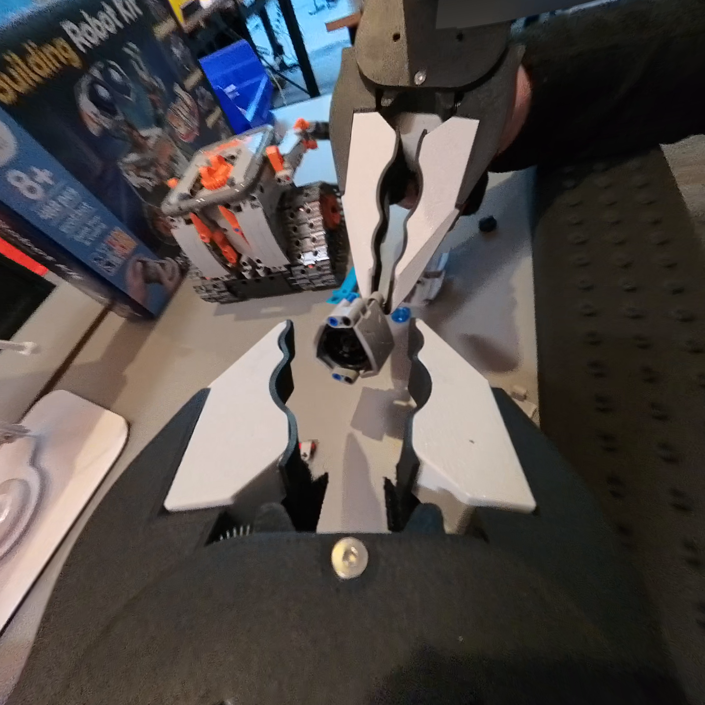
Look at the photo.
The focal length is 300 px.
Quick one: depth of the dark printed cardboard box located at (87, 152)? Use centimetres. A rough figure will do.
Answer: 28 centimetres
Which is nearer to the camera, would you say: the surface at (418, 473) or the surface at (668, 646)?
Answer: The surface at (418, 473)
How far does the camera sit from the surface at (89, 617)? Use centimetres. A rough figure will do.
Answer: 5 centimetres
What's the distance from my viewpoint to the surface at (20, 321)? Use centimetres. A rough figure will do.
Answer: 107 centimetres
